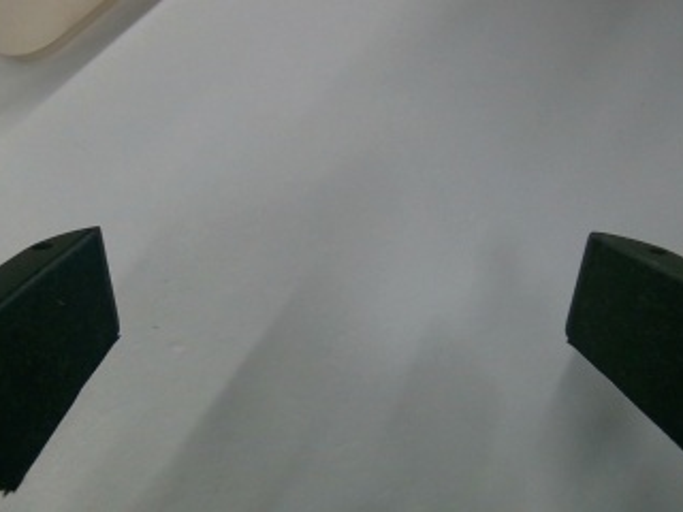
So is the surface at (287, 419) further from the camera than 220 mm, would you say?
No.

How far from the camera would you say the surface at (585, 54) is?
166 mm.

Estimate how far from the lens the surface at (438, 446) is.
113 mm.

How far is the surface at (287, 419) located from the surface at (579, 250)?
92 mm.

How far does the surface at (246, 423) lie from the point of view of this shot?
121 mm.

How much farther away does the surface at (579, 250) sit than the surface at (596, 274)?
47 mm.

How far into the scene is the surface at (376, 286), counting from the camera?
134 mm.

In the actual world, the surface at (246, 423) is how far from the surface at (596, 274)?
89 mm.

